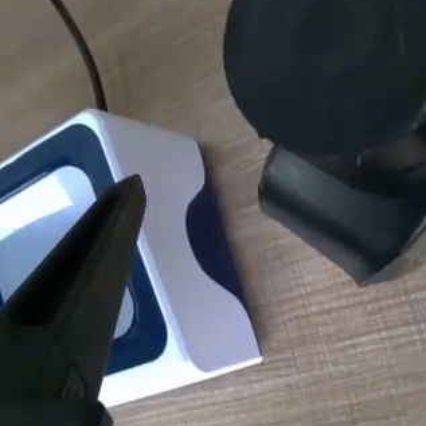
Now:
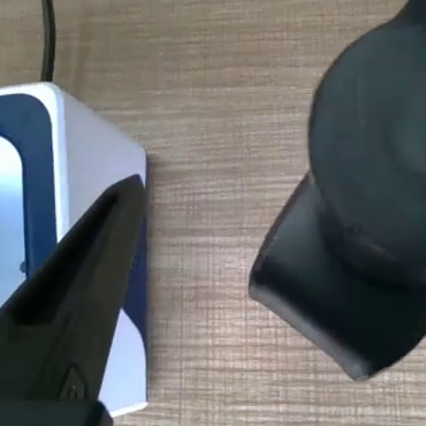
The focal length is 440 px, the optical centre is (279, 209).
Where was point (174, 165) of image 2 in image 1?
[226, 145]
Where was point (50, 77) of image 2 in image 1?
[104, 107]
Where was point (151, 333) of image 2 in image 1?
[251, 297]
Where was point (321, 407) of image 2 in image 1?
[422, 325]
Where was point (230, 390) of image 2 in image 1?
[332, 329]
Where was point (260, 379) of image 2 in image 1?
[356, 313]
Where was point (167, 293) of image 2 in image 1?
[254, 259]
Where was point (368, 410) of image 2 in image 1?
out of view
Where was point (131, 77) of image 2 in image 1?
[168, 82]
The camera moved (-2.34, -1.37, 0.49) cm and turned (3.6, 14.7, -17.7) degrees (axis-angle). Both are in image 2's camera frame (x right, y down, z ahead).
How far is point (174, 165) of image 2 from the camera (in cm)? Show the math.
Match in image 1: (226, 145)
Lens distortion: small
With the camera's turn undone = (226, 145) rotated by (-3.6, -14.7, 17.7) degrees = (128, 138)
Parallax in x = 128 - 174 = -46 px
Pixels from centre = 128 - 279 = -151 px
Depth = (focal length * move right - pixels from centre * move ahead) / parallax = (440 * (-2.34) - (-151) * 0.49) / (-46) = (-1029.6 - (-73.99)) / (-46) = -955.61 / (-46) = 20.8 cm
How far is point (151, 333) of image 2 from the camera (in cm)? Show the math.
Match in image 1: (251, 297)
Lens distortion: small
With the camera's turn undone = (251, 297) rotated by (-3.6, -14.7, 17.7) degrees = (101, 300)
Parallax in x = 101 - 151 = -50 px
Pixels from centre = 101 - 279 = -178 px
Depth = (focal length * move right - pixels from centre * move ahead) / parallax = (440 * (-2.34) - (-178) * 0.49) / (-50) = (-1029.6 - (-87.22)) / (-50) = -942.38 / (-50) = 18.8 cm
